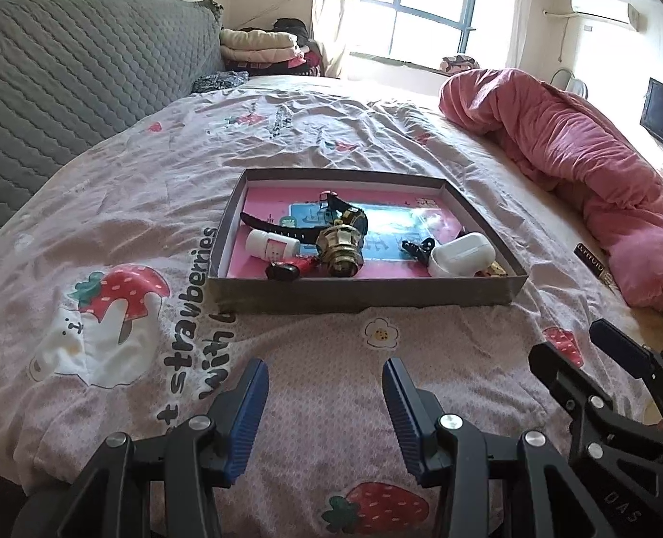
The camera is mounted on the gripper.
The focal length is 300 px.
depth at pixel [294, 317] (meters): 0.24
pixel [200, 308] observed depth (meters): 0.23
pixel [413, 436] depth estimate (meters): 0.07
measured depth of pixel [534, 115] (meters): 0.63
